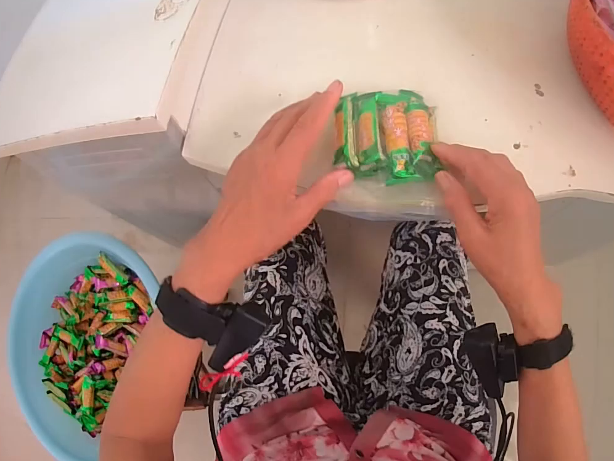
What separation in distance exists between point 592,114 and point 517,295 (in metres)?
0.293

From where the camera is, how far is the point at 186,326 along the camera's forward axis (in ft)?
0.976

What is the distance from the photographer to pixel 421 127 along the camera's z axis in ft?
1.094

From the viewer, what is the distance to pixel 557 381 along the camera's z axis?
26.1 cm

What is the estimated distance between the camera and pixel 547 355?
260 mm

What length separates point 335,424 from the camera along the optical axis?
42.0cm

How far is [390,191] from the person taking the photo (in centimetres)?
32.8

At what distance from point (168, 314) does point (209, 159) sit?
0.567ft

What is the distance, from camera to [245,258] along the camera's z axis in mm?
302

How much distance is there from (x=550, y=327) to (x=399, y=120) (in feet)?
0.749

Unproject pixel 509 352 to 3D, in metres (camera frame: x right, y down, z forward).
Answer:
(0.169, 0.101, 0.274)

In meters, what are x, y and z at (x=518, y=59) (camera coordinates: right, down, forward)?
(0.260, -0.229, 0.399)

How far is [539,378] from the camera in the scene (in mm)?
267

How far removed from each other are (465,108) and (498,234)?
0.577ft

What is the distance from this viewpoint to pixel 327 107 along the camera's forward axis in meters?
0.299

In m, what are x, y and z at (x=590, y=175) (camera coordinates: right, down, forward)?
(0.319, -0.072, 0.345)

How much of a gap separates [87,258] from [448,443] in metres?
0.683

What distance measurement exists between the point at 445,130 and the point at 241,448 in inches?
17.69
